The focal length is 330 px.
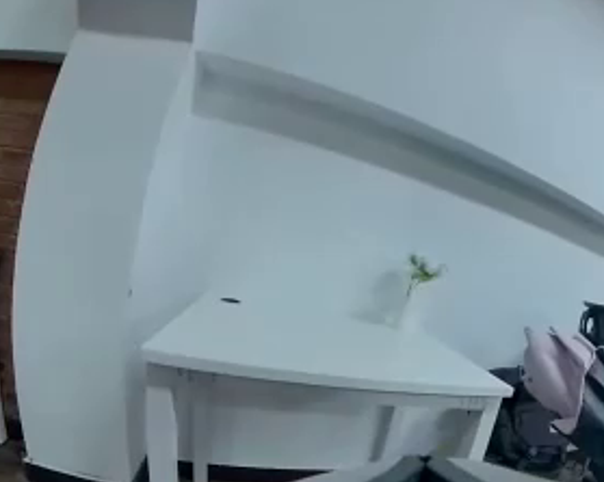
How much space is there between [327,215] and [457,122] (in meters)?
0.570

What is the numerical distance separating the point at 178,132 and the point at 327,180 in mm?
516

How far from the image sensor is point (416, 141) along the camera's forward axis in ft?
3.944

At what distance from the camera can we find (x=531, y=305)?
1227mm

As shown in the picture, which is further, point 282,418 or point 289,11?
point 282,418

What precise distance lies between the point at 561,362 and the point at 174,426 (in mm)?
671

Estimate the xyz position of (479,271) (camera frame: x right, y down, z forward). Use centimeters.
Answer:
(72.7, 11.3, 121.4)

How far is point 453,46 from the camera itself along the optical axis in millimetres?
1060

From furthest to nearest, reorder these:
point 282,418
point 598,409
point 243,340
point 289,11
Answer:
point 282,418, point 289,11, point 243,340, point 598,409

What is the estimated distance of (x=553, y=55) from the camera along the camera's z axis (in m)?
1.102

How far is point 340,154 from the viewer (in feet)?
3.900

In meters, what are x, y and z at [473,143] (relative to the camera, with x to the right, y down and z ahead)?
(0.585, -0.373, 1.056)

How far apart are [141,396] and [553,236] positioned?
1.838 m

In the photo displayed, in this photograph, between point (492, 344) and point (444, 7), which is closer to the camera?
point (444, 7)

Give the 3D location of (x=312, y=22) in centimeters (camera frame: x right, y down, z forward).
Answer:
(-0.5, -71.5, 102.7)

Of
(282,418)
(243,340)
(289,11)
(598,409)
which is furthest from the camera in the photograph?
(282,418)

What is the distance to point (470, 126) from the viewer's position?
1.055 metres

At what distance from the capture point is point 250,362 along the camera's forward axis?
1.938ft

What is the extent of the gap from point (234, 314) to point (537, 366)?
809mm

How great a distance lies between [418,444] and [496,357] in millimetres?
536

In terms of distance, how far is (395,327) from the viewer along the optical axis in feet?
3.622

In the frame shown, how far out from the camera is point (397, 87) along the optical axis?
3.409 ft

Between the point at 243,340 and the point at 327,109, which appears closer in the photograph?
the point at 243,340
